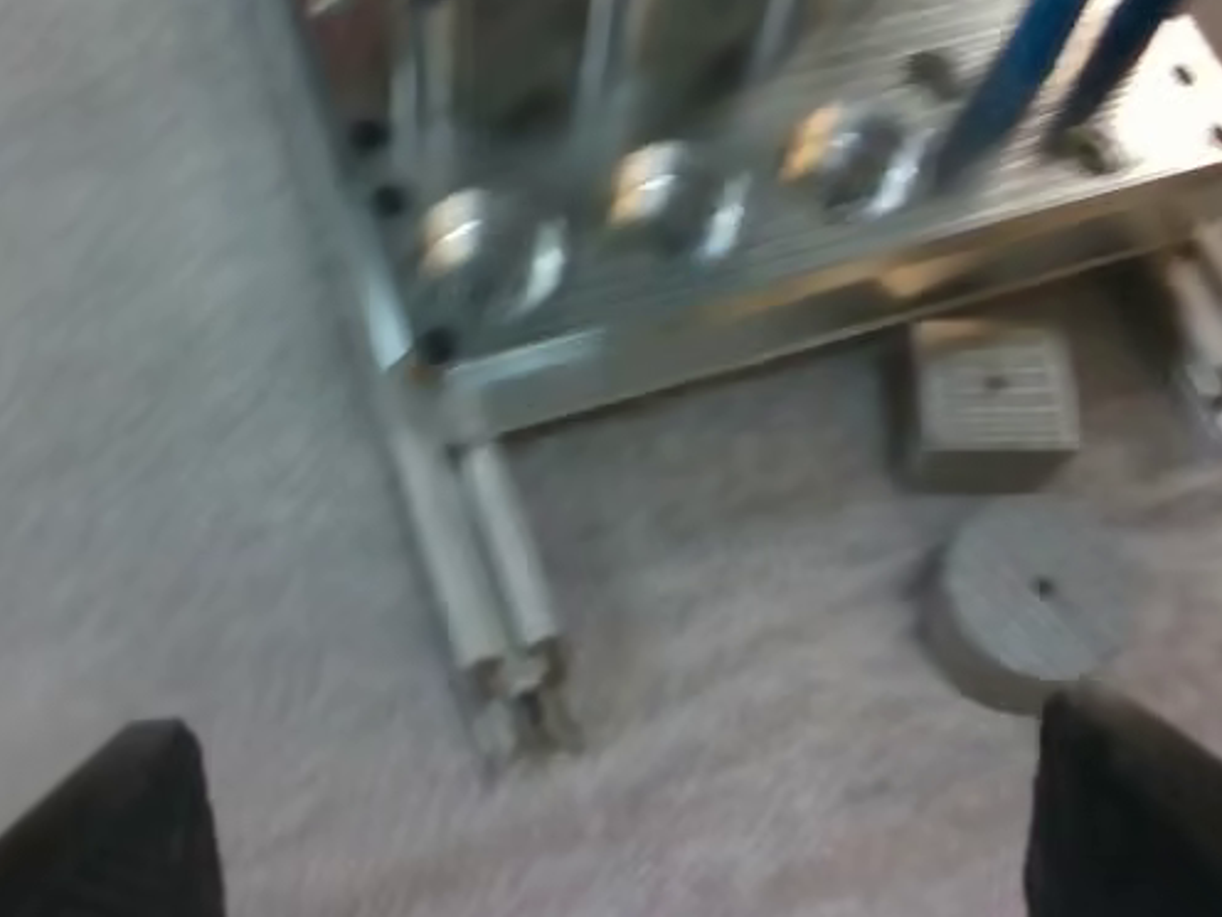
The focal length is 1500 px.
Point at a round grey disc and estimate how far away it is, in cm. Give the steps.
Pixel: (1033, 590)
Edge pixels: (941, 668), (1108, 538)
Apparent size = √((1108 − 941)² + (668 − 538)²) = 212 px
Physical size ≈ 5.2 cm
Depth = focal length × physical size / apparent size = 1500 × 5.2 / 212 = 36.8 cm
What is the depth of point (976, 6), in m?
0.417
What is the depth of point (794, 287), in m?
0.371
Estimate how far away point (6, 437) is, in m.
0.399
